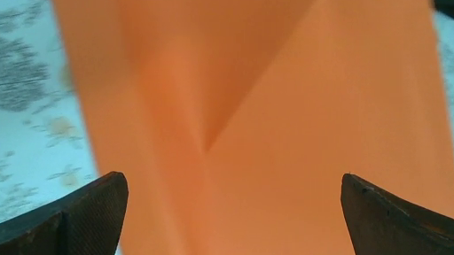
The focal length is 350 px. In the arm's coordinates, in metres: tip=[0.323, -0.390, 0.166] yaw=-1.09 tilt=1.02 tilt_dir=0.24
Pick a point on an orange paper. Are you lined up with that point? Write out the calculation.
Orange paper: pixel (254, 62)
Spot straight below the gripper: (169, 176)
Gap right in the image ≈ 0.071 m
Gap up in the image ≈ 0.102 m
Image right, in the arm's axes = (cos(yaw), sin(yaw)) = (cos(-1.09), sin(-1.09)) = (0.462, -0.887)
Image up, in the arm's axes = (-sin(yaw), cos(yaw)) = (0.887, 0.462)
Move = gap right × image right + gap up × image up = 0.071 × (0.462, -0.887) + 0.102 × (0.887, 0.462) = (0.123, -0.016) m
Target = tip + move = (0.323, -0.390) + (0.123, -0.016) = (0.446, -0.406) m
Length of the move = √(0.123² + (-0.016)²) = 0.124 m
Lined up (within 0.02 m)? 0.124 ≥ 0.02, so no
